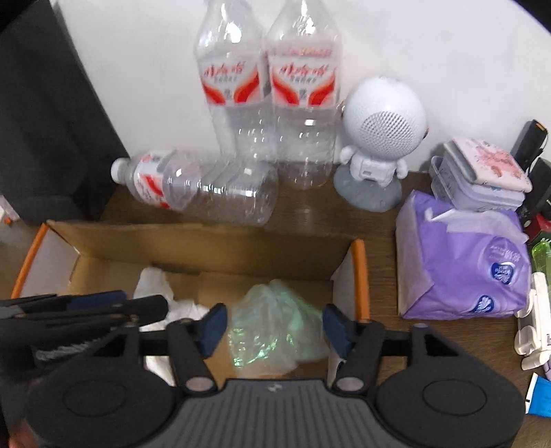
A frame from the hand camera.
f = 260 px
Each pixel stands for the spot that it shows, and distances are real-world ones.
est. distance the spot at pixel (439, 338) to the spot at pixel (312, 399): 5.4 cm
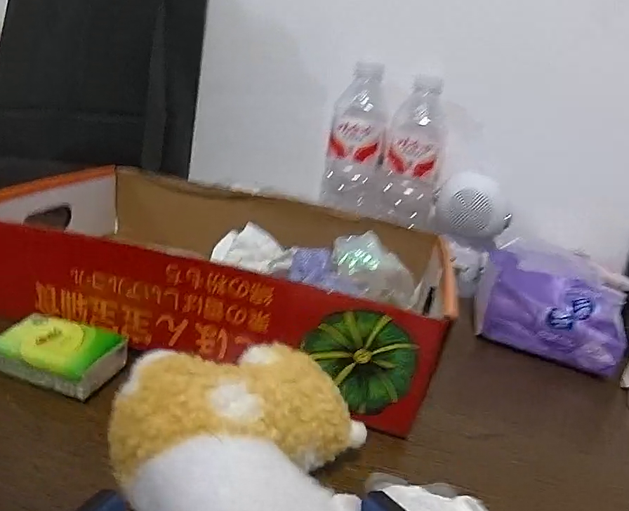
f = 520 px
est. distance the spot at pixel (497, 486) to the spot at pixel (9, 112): 65.8 cm
